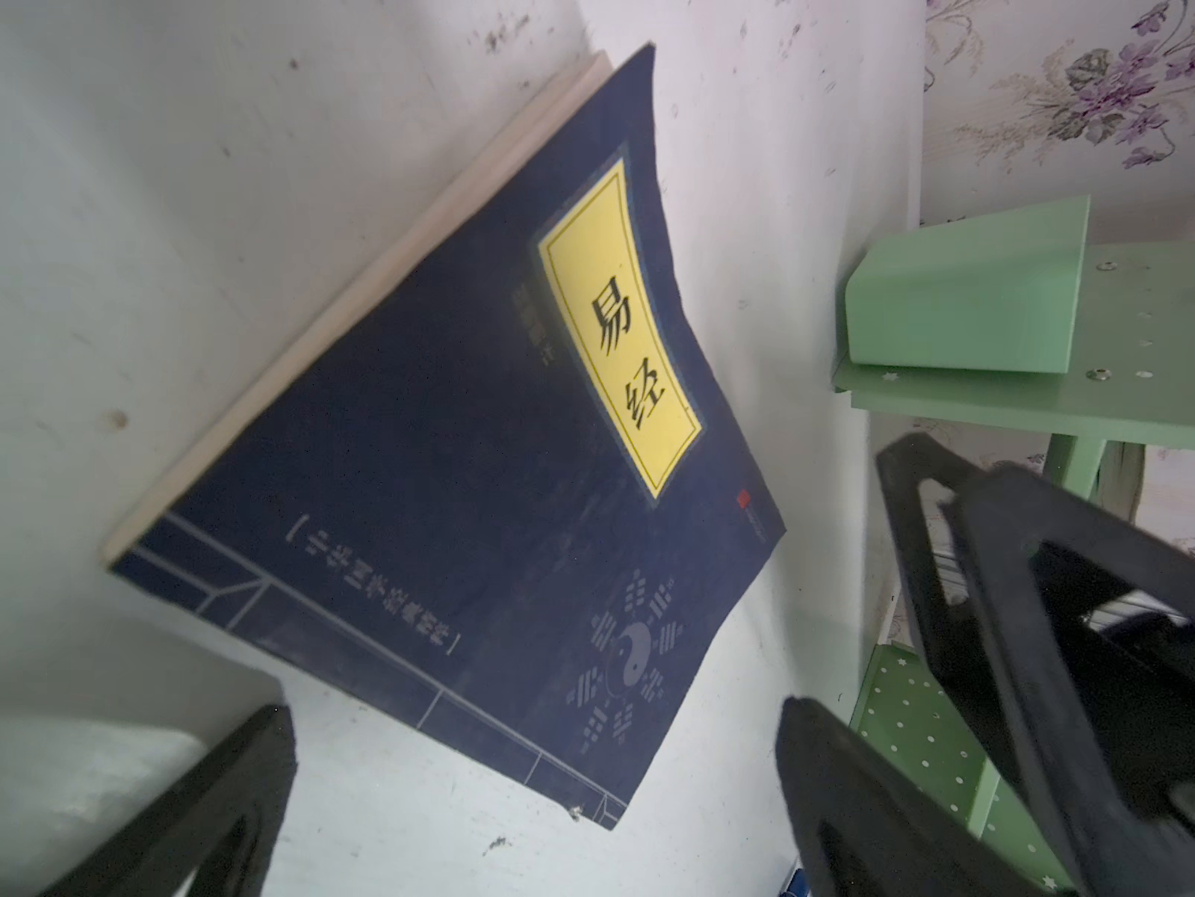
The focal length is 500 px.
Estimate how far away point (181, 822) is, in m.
0.066
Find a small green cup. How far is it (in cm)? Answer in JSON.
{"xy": [964, 286], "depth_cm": 25.7}
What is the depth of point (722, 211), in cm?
18.8
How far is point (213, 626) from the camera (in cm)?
8.6
